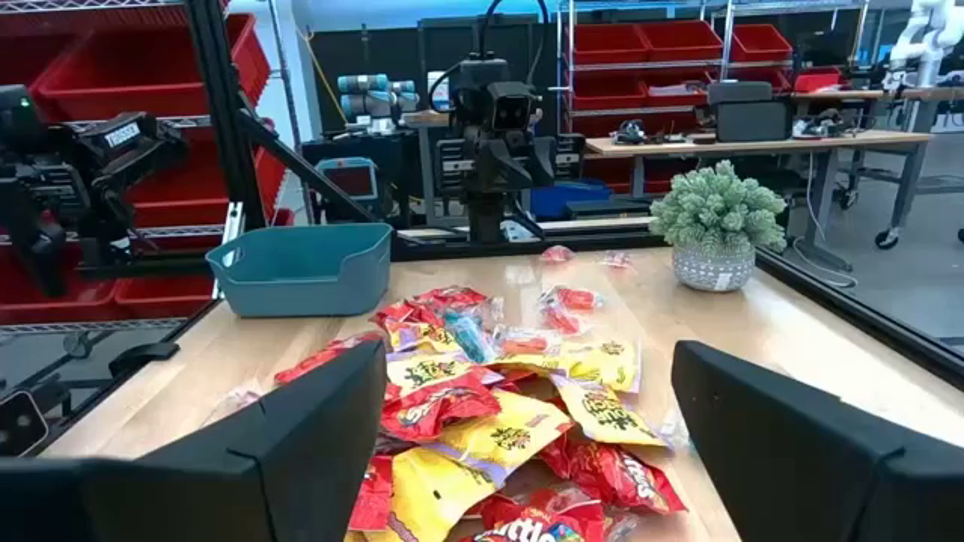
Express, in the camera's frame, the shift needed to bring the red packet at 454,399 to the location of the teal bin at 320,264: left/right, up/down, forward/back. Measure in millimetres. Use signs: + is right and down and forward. [-210, -96, 363]
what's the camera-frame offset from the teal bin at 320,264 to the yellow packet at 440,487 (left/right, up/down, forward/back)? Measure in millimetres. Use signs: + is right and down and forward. [204, 140, -395]
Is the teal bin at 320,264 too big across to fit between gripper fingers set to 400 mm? no
